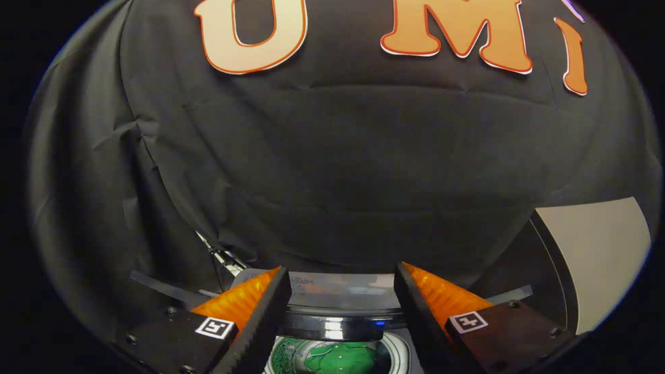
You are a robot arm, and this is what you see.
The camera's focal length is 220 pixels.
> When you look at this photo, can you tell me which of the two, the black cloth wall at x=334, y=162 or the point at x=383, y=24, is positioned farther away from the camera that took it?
The black cloth wall at x=334, y=162
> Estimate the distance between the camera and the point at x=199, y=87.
46.2 centimeters
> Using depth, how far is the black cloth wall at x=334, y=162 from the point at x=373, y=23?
39.9 centimeters
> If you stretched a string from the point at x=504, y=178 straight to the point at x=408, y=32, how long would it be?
51.5 centimeters
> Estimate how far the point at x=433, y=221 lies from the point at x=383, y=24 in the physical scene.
63.2 centimeters
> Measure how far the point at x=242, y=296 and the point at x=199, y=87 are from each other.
62.0 centimeters
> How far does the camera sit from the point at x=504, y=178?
48.7 centimeters
